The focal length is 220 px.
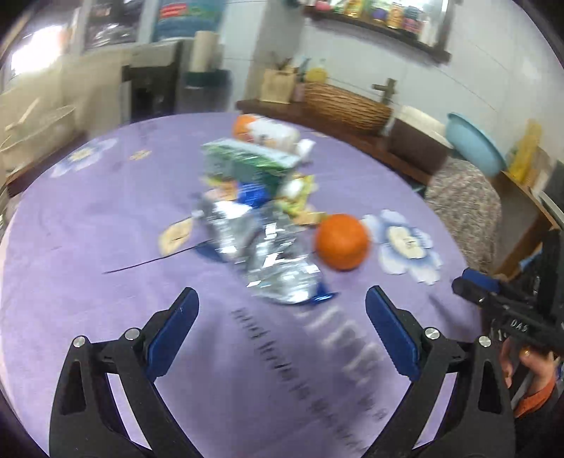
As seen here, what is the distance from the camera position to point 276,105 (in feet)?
2.649

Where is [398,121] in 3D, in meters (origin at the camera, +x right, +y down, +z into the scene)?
(0.391, -0.359, 0.585)

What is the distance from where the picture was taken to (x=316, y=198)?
302 millimetres

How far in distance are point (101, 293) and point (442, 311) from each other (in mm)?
354

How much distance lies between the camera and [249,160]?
239 mm

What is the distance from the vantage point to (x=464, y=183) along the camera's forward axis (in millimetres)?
549

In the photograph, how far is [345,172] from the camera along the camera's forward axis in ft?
1.289

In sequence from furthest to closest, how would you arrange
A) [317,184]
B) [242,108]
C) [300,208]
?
[242,108] > [317,184] > [300,208]

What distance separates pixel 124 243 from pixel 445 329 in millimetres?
357

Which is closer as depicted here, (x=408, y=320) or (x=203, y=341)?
(x=408, y=320)

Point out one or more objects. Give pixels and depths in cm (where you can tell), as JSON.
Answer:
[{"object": "orange", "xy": [341, 241], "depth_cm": 19.0}, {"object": "wicker basket", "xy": [345, 105], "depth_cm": 64.6}, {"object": "green-and-white carton", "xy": [246, 161], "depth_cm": 24.0}, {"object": "blue basin", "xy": [472, 144]}, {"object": "round purple table", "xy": [88, 218]}]

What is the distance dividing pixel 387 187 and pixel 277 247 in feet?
1.073

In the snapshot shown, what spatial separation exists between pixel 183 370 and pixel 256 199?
0.161 metres

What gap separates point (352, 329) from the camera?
16.5 centimetres

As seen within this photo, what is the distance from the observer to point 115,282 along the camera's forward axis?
0.142 metres

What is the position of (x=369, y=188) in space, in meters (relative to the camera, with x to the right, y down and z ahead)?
(0.159, -0.073, 0.369)

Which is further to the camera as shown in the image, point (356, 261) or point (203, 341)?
point (356, 261)

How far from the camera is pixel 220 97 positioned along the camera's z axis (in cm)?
83.1
